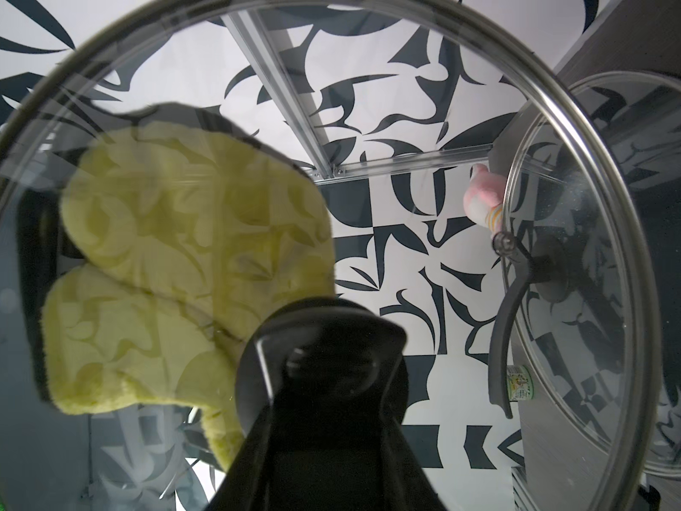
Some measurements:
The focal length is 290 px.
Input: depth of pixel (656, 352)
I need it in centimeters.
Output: 11.7 centimeters
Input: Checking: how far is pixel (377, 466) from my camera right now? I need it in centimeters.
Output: 7.5 centimeters
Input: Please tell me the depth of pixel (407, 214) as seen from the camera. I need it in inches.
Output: 30.0 inches
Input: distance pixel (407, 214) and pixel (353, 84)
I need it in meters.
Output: 0.374 meters
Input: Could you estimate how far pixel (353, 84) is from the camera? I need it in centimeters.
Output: 45.9 centimeters
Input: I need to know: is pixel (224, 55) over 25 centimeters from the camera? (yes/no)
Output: Yes
